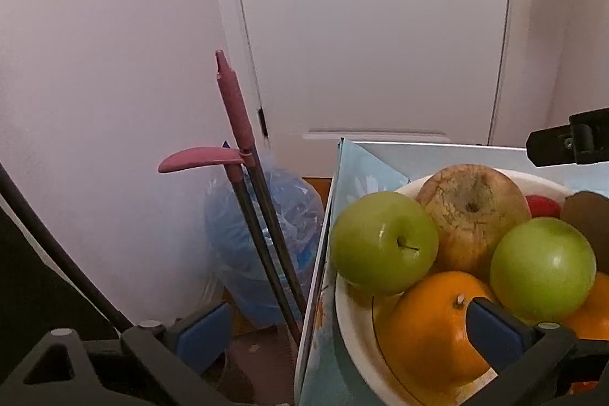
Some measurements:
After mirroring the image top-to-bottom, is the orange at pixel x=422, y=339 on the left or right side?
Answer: right
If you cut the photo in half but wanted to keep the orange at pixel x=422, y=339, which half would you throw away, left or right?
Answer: left
